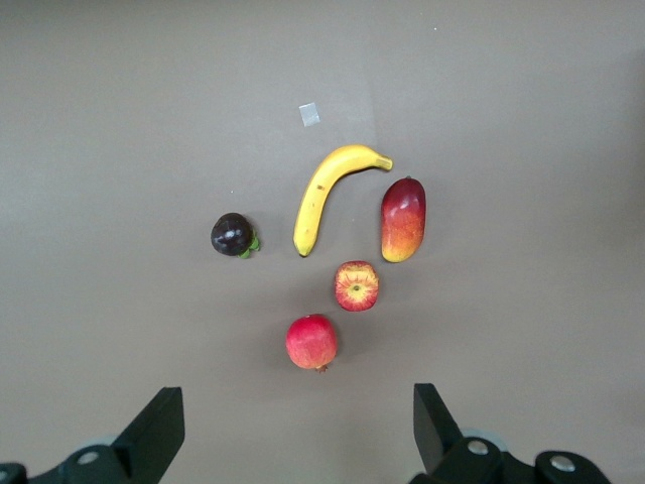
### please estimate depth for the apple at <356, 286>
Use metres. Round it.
about 0.55 m

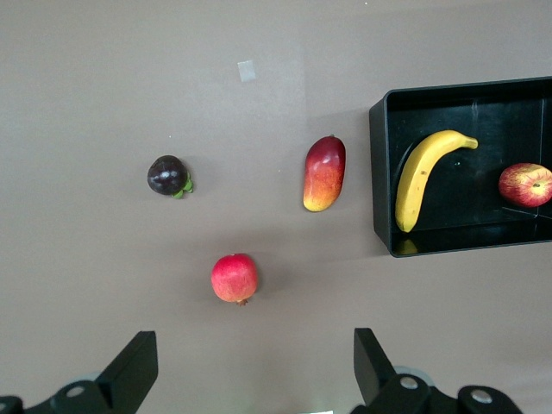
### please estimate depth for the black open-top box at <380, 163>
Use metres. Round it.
about 0.51 m

